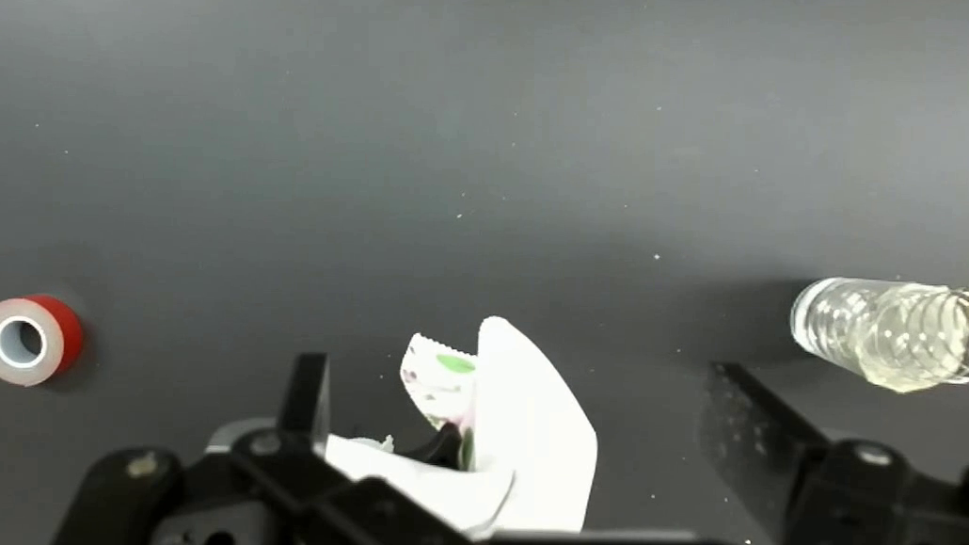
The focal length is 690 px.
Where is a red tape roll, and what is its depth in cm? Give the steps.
Location: (30, 328)
Edges: (10, 299), (49, 377)
Size in the image = √((49 − 10)² + (377 − 299)²) = 87 px
Real size ≈ 5.1 cm
Distance = focal length × real size / size in the image = 690 × 5.1 / 87 = 40.4 cm
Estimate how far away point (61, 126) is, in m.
0.415
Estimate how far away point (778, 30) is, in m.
0.397
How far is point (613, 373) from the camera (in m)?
0.428
